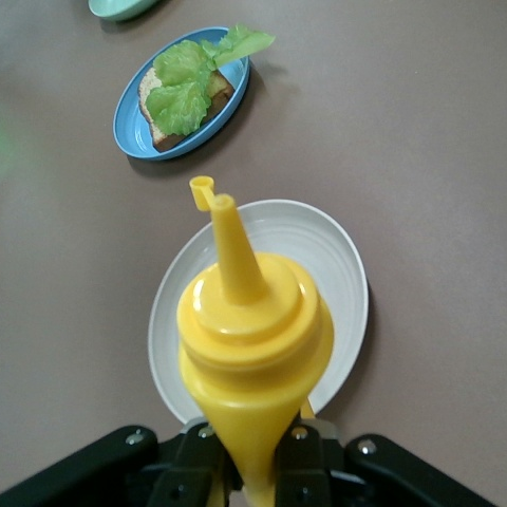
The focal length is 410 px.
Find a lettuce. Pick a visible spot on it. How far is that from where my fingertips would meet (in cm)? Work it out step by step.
Where the fingertips would meet: pixel (272, 404), depth ≈ 16.4 cm
Lettuce: pixel (177, 105), depth ≈ 47.1 cm
Ahead = object depth - fingertip depth = 47.1 - 16.4 = 30.7 cm
Right of the fingertips ≈ -13.0 cm
Down from the fingertips ≈ -23.3 cm
Distance = √(ahead² + right² + down²) = √(30.7² + (-13.0)² + (-23.3)²) = 40.7 cm
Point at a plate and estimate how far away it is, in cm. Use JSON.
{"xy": [293, 229], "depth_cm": 35.9}
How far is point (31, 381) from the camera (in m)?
0.43
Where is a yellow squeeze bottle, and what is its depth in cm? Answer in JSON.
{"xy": [256, 327], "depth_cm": 10.0}
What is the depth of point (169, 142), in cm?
47.3
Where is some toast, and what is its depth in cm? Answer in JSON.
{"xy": [220, 90], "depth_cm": 46.8}
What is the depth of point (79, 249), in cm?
49.0
